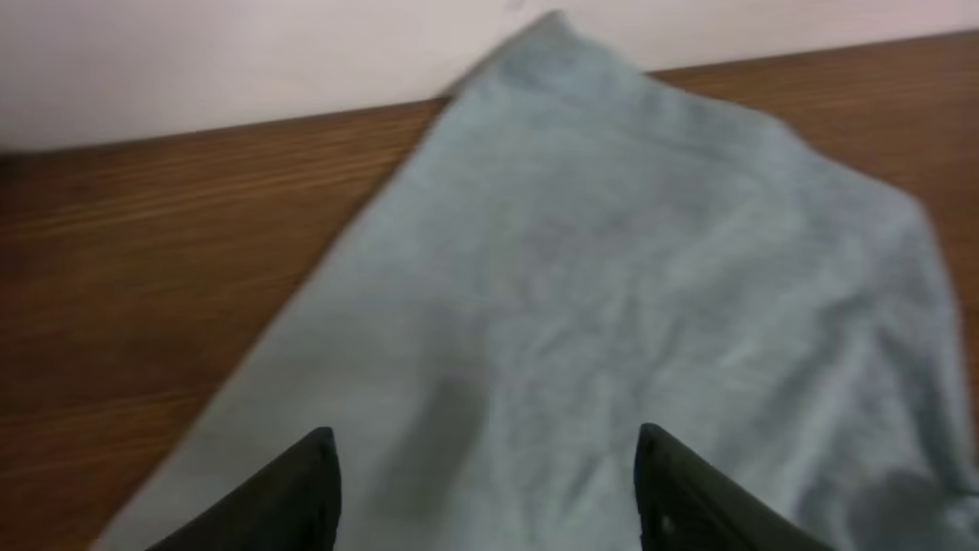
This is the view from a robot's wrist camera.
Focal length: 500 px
fingertips to the cloth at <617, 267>, forward component along the tool axis only? In inches, please. Number only.
Answer:
2.8
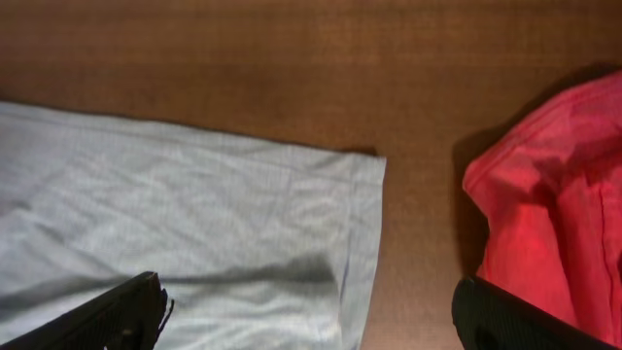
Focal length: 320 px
fingertips to the cloth at <240, 214>, forward component along the tool axis only? In inches, please. Number only.
Answer:
4.8
